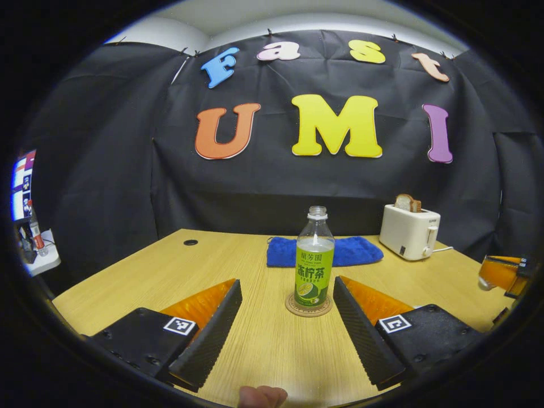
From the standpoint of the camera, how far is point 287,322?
0.744ft

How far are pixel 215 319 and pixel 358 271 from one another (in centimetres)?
39.5

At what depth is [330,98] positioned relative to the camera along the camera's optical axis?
0.546 m

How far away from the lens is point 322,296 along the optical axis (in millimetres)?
244

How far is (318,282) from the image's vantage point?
23.6 centimetres

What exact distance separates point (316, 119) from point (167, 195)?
0.723 m

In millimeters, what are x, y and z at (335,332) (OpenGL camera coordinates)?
(90, -216, -190)

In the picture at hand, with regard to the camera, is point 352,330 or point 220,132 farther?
point 220,132

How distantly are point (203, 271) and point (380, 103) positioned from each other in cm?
85.1

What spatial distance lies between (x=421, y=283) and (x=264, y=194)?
0.571 meters

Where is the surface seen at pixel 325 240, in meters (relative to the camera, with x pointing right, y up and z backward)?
(0.074, -0.058, -0.240)

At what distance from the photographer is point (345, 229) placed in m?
0.601

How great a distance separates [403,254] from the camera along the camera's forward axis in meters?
0.386

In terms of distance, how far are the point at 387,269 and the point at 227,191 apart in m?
0.595

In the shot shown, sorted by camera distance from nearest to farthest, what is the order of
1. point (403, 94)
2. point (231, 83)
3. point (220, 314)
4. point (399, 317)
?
point (399, 317)
point (220, 314)
point (403, 94)
point (231, 83)

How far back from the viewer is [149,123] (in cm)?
65.3

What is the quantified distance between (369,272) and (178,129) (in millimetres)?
941

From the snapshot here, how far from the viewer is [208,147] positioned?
0.671m

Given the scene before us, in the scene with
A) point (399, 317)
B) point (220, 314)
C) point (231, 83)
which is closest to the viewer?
point (399, 317)

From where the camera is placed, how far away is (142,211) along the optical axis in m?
0.667

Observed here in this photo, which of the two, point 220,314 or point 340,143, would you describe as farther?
point 340,143

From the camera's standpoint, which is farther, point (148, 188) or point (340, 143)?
point (148, 188)

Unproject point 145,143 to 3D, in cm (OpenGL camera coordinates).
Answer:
(-60.2, 32.5, -66.1)
